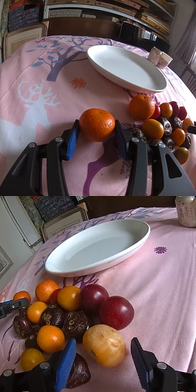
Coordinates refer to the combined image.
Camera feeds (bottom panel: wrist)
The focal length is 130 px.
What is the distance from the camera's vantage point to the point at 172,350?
10.2 cm

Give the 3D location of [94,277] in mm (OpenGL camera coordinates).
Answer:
(-6, 30, -235)

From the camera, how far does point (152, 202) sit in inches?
32.37

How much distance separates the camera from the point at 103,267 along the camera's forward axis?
20.9cm

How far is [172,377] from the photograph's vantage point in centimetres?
5.4

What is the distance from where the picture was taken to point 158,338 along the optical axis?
0.118 metres

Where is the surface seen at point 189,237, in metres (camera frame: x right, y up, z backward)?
(0.196, 0.131, -0.217)

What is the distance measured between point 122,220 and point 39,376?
39.1 centimetres

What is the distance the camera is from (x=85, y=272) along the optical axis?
0.210 meters

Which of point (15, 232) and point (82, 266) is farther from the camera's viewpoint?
point (15, 232)

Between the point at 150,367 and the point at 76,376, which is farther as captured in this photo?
the point at 76,376

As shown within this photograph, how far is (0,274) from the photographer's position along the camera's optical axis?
1112mm

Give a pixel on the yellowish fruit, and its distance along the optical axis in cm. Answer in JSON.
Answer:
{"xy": [103, 345], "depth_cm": 10.2}

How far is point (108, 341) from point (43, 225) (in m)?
1.676

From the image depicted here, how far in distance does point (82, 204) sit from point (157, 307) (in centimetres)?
126.3

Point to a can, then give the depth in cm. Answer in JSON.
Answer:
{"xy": [186, 211], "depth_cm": 22.2}

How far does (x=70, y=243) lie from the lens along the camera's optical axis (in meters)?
0.374

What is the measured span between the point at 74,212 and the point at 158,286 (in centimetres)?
128.4
